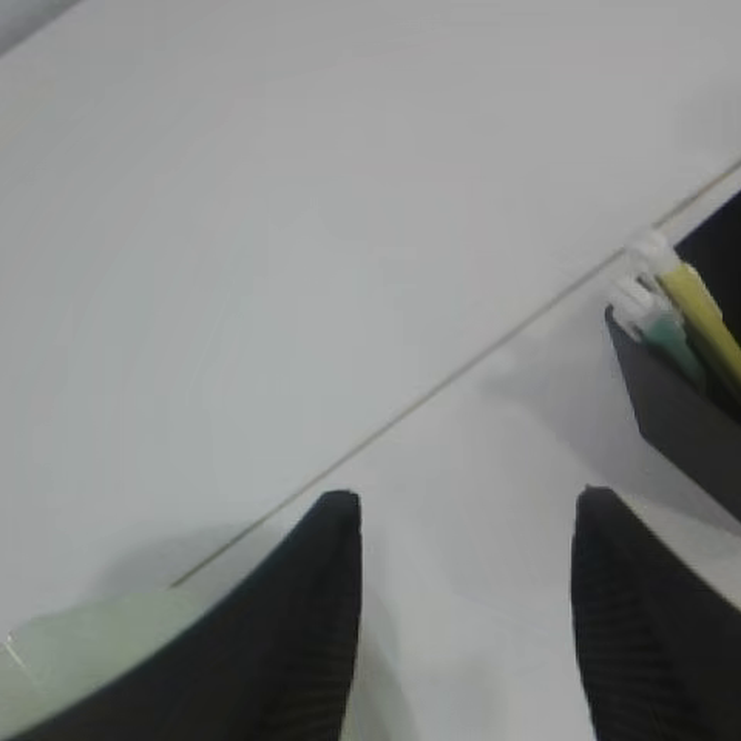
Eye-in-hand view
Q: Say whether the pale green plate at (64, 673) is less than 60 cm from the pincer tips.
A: yes
